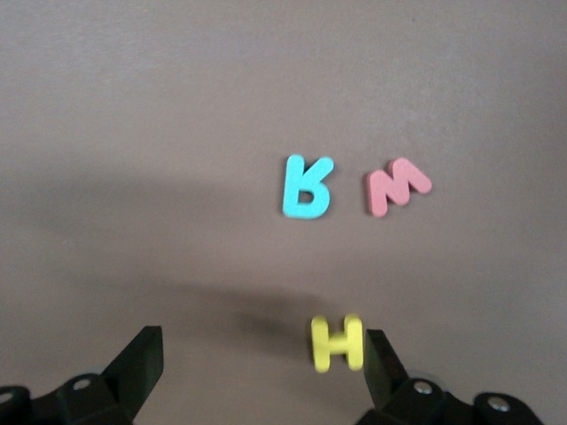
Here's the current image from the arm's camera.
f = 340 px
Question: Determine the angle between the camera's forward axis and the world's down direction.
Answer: 9°.

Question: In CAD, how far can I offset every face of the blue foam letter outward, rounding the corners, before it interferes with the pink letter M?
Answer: 2 cm.

